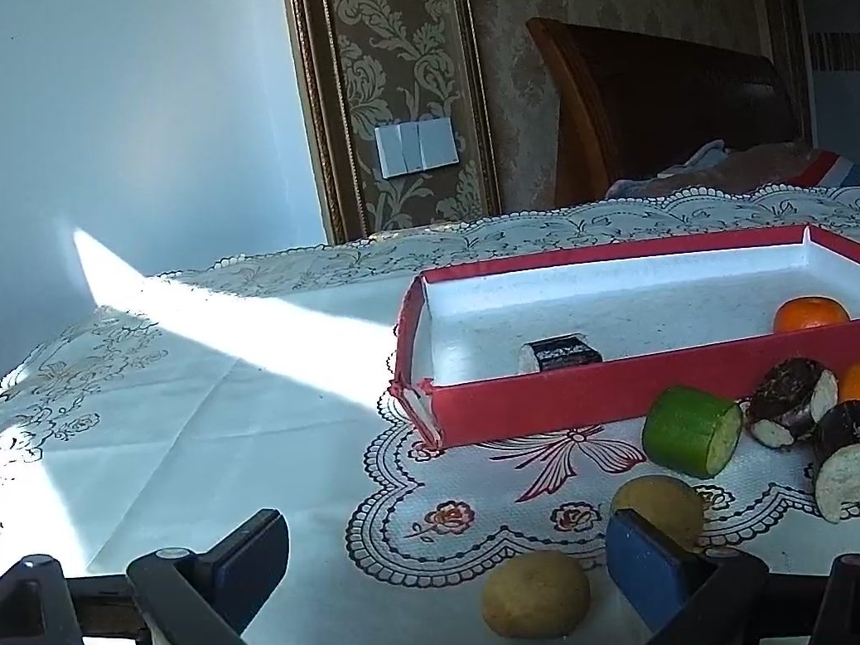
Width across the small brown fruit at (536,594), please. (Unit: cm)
3.1 centimetres
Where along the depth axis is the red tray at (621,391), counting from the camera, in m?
0.259 metres
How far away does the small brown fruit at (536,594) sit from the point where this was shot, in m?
0.159 metres
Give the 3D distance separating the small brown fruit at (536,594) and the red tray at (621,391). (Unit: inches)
4.8 inches
